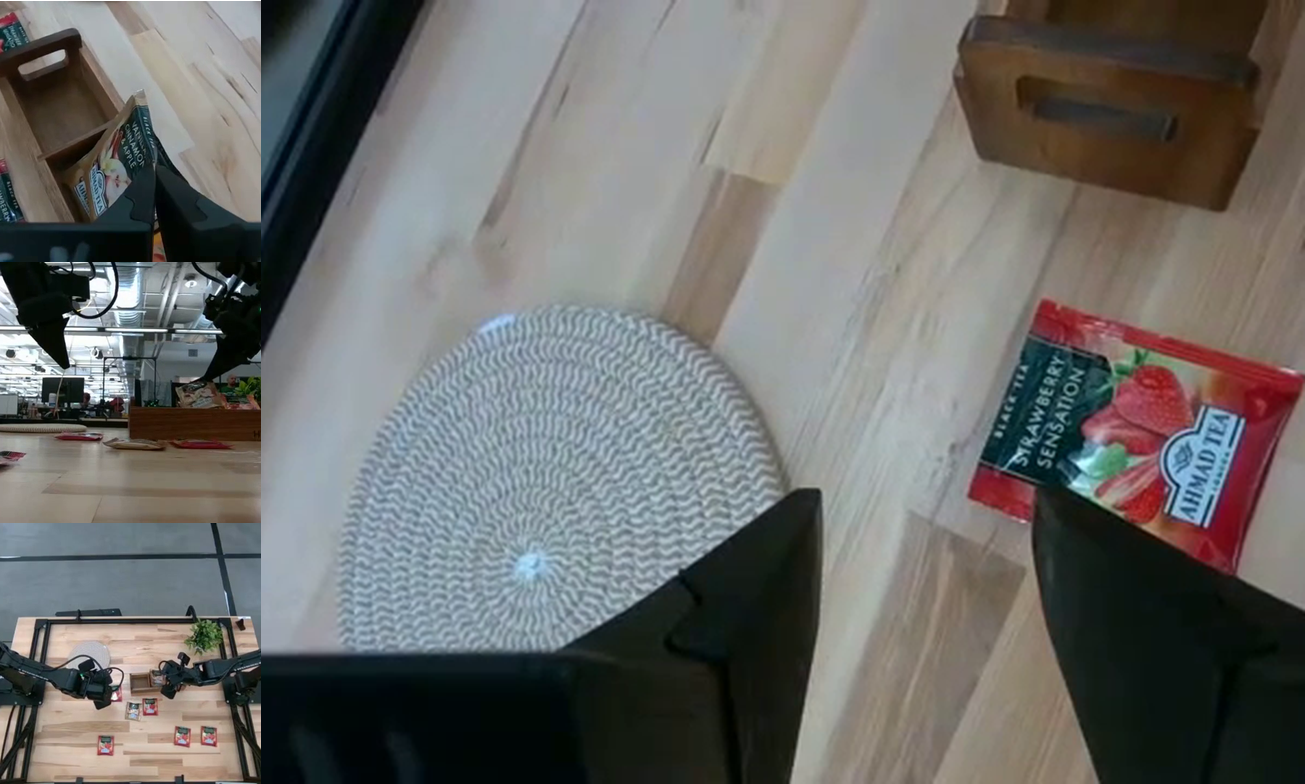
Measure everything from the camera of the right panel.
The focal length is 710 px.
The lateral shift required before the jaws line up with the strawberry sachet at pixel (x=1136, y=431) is 67 millimeters right.
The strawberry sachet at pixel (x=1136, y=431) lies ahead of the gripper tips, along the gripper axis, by 91 millimeters.
